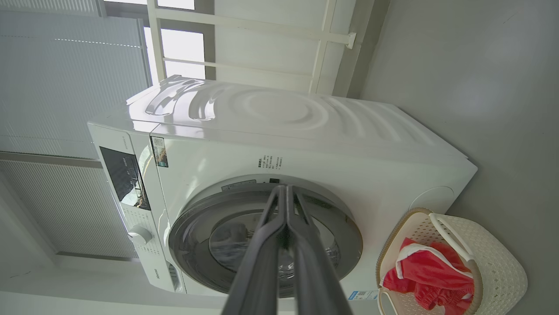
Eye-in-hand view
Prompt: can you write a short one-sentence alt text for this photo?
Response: a sideways view of a white front-loading washing machine with a laundry basket holding red and white fabric next to it.

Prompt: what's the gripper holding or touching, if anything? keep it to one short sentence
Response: it doesn't look like it's holding anything.

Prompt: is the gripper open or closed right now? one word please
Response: closed

Prompt: Find the depth of pixel (255, 199). Report lengths in centimeters. Round it. Digits only.
Response: 41

Prompt: I want to know how far the spot seen at (195, 241) is from the camera. Report lengths in centimeters. Round it. Digits only.
Response: 49

Prompt: Please estimate how far pixel (309, 38) lies from the spot seen at (195, 241). Report lengths in centimeters. Round it. Digits only.
Response: 101

